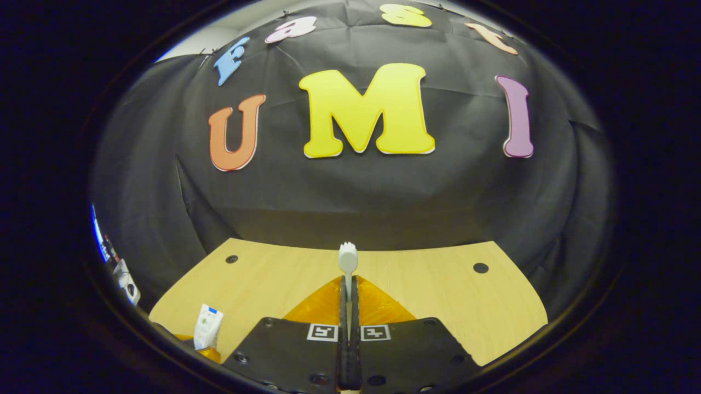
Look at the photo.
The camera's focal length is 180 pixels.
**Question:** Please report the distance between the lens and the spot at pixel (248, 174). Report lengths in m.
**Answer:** approx. 0.512 m

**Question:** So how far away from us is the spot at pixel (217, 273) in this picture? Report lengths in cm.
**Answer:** approx. 43.8 cm

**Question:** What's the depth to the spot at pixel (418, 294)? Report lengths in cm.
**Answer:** approx. 34.7 cm

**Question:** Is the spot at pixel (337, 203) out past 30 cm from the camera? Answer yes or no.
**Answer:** yes

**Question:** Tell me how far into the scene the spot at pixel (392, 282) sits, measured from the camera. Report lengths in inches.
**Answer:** approx. 15.7 in

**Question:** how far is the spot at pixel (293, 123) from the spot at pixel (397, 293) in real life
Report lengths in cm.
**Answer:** approx. 55.6 cm

